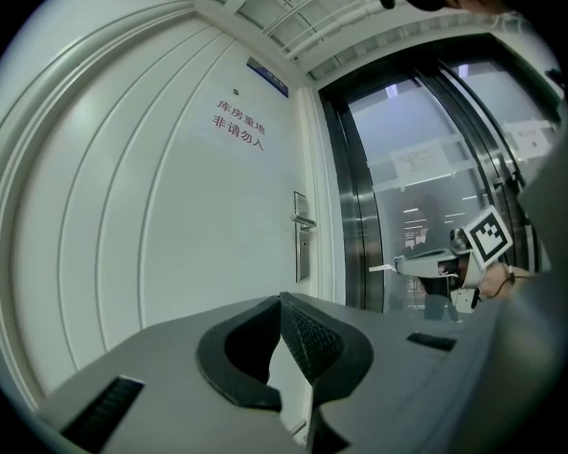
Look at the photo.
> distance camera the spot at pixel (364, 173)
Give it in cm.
86.4
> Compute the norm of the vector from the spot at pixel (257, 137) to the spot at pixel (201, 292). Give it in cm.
48.9
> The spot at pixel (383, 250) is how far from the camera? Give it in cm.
74.1
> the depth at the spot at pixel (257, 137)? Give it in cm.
44.4
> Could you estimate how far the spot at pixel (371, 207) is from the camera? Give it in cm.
81.7
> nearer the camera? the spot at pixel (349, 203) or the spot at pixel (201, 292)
spot at pixel (201, 292)
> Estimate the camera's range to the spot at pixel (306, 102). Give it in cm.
75.3
